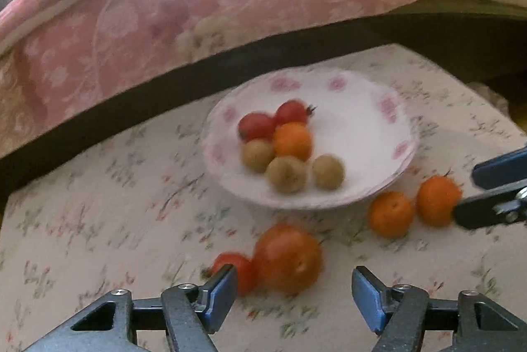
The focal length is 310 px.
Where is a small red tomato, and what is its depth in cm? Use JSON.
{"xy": [257, 125], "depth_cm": 25.6}
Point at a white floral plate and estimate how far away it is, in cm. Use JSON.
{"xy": [363, 123], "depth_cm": 28.2}
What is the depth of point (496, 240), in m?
0.204
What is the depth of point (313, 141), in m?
0.248
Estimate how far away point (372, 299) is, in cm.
10.8
